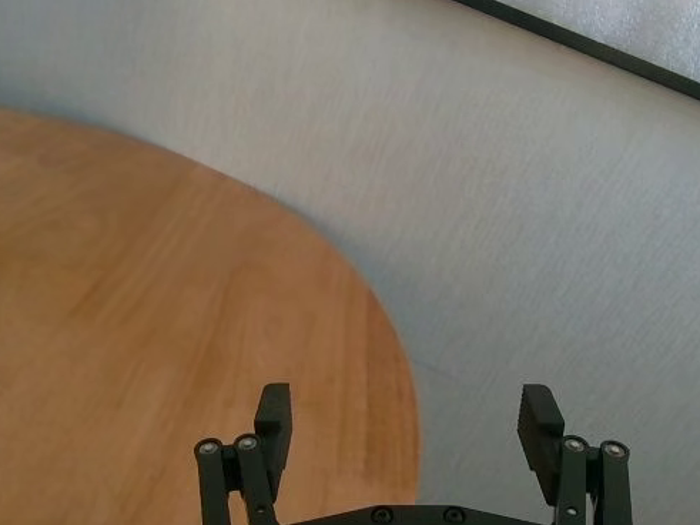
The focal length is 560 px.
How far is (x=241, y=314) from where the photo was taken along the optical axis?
16.25 inches

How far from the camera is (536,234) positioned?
534 mm

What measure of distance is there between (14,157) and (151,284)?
20.4 centimetres

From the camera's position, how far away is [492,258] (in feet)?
1.829

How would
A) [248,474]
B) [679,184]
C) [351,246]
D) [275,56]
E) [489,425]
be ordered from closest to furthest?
1. [248,474]
2. [679,184]
3. [275,56]
4. [351,246]
5. [489,425]

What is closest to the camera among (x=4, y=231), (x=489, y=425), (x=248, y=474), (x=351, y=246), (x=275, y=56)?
(x=248, y=474)

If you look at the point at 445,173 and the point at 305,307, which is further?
the point at 445,173

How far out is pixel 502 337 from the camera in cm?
59.0

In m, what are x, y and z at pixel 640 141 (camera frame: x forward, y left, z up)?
(0.473, -0.251, 0.104)

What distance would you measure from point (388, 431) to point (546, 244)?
27.2 centimetres

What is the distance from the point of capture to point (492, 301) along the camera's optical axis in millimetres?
576

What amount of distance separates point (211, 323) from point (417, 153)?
0.847ft

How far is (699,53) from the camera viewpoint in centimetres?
41.5

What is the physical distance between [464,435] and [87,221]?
1.517ft

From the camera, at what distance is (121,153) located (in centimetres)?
56.6

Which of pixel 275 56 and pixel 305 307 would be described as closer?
pixel 305 307

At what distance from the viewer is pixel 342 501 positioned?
1.000 ft

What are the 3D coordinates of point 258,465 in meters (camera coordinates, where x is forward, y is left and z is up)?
(0.135, 0.022, -0.048)

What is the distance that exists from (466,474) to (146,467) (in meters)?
0.486

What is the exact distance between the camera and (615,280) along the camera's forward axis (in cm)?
53.0

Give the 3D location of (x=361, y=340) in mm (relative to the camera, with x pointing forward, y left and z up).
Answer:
(432, -9, -59)

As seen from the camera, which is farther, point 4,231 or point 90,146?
point 90,146

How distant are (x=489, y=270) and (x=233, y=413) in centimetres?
32.1
